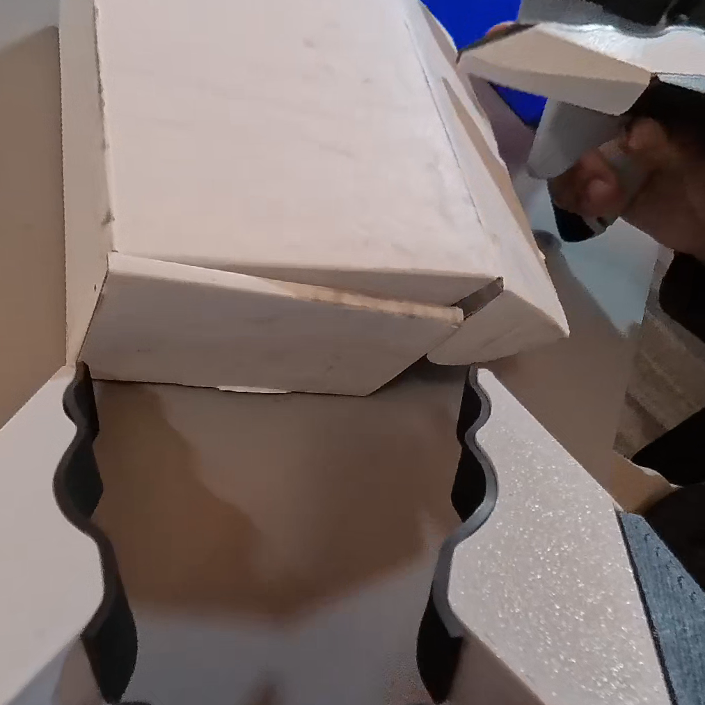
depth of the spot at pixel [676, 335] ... 2.213 m
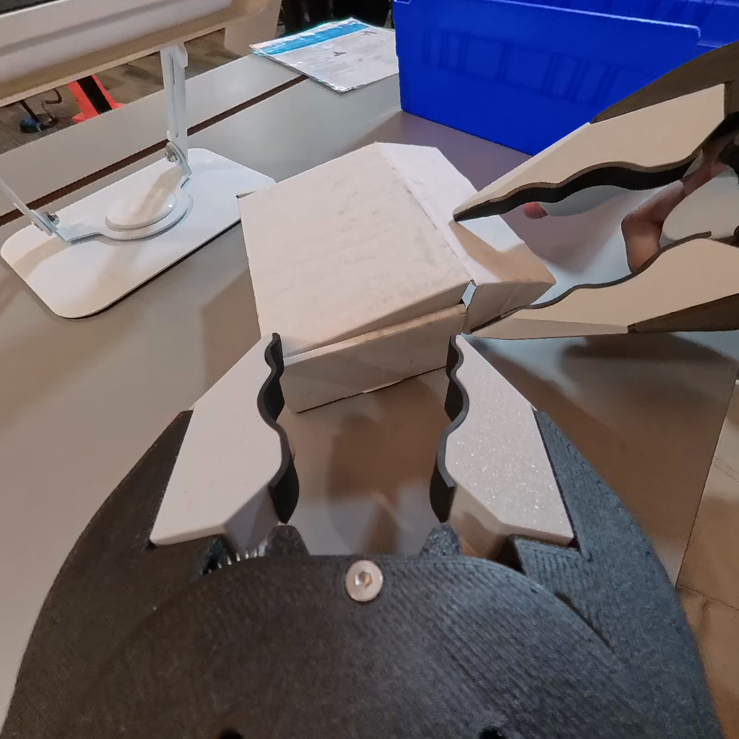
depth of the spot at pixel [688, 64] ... 0.117 m
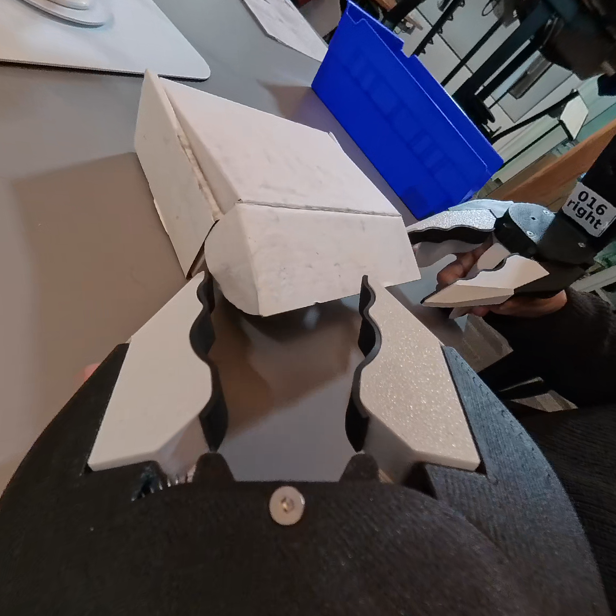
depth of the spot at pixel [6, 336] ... 0.110 m
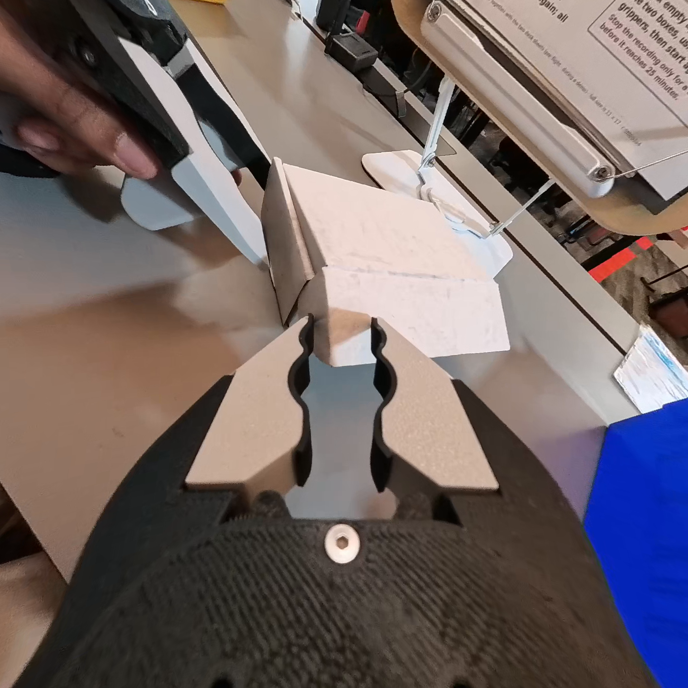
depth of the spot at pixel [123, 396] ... 0.140 m
